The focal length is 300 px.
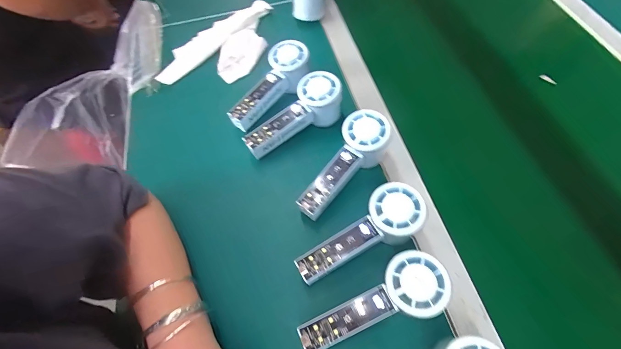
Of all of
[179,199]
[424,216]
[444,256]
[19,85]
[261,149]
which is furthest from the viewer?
[19,85]

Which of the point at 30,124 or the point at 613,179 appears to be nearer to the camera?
the point at 30,124

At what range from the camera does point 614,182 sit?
3.391ft

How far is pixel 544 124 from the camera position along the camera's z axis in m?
1.044

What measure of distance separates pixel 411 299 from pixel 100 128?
2.723 feet

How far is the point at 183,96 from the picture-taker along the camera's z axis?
50.3 centimetres

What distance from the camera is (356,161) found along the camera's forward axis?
1.223 ft

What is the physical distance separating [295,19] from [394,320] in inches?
20.51

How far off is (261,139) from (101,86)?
544mm

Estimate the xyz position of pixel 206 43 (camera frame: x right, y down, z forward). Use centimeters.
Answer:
(-18.3, -23.0, 53.0)

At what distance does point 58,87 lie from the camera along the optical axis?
0.667 metres

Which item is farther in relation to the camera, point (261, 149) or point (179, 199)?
point (179, 199)

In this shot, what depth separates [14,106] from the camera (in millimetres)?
675

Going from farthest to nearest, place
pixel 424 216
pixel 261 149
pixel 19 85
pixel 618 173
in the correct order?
pixel 618 173 → pixel 19 85 → pixel 261 149 → pixel 424 216

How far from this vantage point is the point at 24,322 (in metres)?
0.195

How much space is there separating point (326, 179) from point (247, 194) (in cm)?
18.5

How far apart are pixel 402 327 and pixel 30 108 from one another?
2.847 ft

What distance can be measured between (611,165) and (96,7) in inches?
64.02

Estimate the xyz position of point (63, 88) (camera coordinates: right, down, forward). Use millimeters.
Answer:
(-550, -193, 673)

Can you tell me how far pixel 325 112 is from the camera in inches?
17.22

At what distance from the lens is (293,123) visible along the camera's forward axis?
413 mm

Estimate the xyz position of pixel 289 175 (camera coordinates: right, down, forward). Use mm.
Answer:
(-35, 1, 496)

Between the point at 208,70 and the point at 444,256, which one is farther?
the point at 208,70
